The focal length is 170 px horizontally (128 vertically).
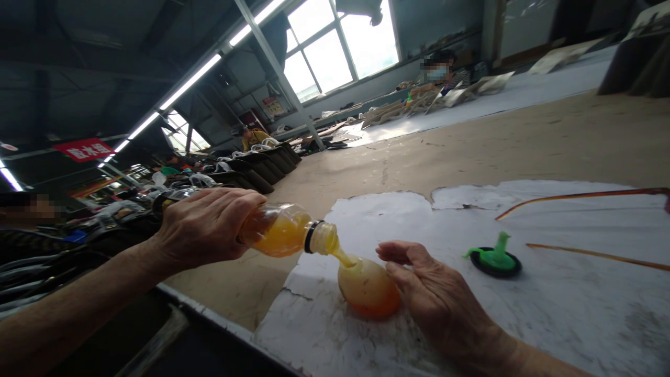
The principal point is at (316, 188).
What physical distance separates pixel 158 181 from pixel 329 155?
2.952m

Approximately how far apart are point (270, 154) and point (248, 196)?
0.695 m

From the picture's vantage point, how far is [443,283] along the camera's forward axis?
139 millimetres

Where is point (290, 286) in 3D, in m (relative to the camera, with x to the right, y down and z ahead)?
(-0.041, 0.204, 0.264)

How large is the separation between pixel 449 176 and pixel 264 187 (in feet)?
2.016

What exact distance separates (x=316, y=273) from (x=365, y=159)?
0.550 metres

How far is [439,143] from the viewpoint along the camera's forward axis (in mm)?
557

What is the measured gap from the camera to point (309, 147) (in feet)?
3.573

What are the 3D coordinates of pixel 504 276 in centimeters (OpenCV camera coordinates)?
(20.2, 12.5, 18.1)

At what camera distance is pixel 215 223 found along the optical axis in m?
0.142

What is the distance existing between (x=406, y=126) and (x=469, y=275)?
1000mm

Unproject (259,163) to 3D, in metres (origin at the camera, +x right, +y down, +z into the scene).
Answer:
(-0.259, -0.154, 0.757)

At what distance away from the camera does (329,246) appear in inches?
6.43

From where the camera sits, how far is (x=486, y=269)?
0.627 feet

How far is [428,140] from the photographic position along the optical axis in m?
0.612

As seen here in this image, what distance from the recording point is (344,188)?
524 millimetres

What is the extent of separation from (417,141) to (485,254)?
1.959 ft

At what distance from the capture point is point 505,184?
0.305m
